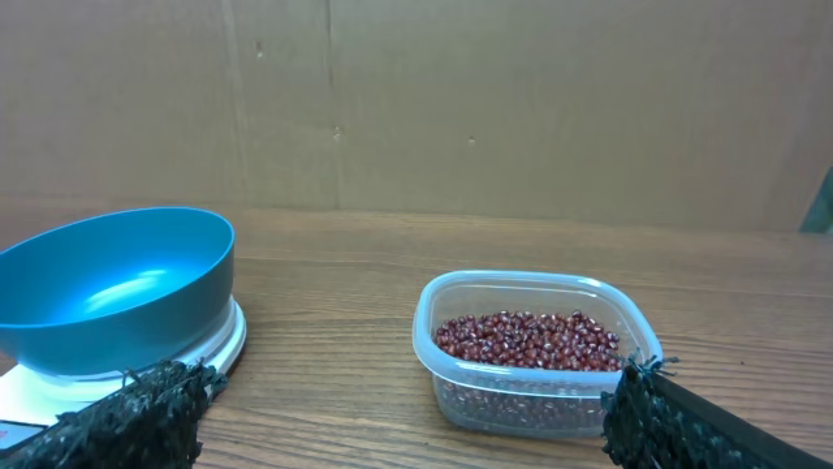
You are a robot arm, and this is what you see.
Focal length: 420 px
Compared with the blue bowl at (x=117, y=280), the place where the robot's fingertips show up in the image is lower.
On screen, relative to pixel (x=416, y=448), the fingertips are higher.
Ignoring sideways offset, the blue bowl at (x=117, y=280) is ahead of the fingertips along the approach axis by 9.7 inches.
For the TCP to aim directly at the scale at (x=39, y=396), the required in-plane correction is 10.3 inches left and 6.1 inches down.
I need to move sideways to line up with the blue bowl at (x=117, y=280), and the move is 10.4 inches left.
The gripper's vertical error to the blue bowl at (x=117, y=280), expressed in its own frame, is 4.9 inches down.
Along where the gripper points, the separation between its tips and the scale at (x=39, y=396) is 5.7 inches.
